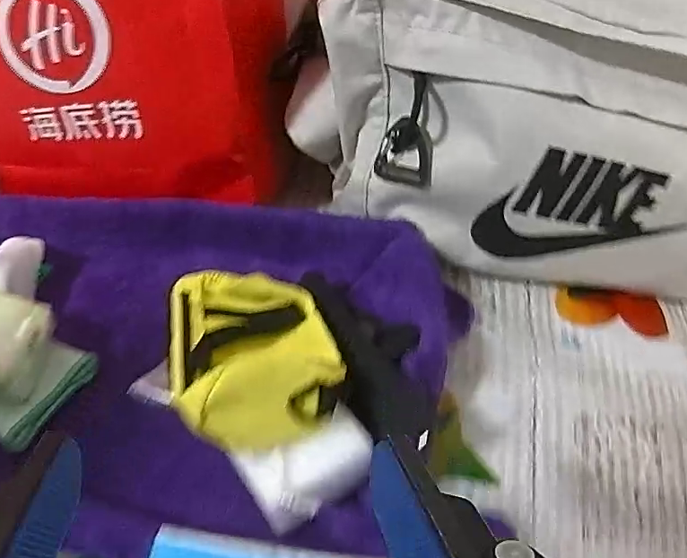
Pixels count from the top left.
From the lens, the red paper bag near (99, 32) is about 0.276 m away.
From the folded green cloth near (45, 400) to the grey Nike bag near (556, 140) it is 0.309 m.
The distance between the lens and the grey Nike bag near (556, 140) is 0.279 m.
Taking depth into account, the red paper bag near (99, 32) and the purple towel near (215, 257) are 0.160 m apart.
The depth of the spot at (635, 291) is 0.328 m.
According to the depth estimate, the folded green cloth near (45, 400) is 0.258 m from the camera.
